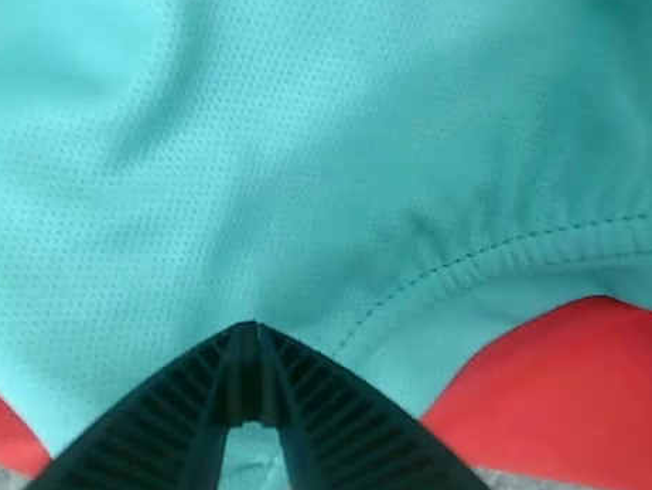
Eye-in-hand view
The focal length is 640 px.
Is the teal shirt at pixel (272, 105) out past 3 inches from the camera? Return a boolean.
true

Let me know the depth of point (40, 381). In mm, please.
The depth of point (40, 381) is 112 millimetres.

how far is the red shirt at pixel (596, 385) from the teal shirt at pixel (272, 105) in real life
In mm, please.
Straight-line distance, the teal shirt at pixel (272, 105) to the red shirt at pixel (596, 385): 104 millimetres.

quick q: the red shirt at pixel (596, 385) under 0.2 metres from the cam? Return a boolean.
true

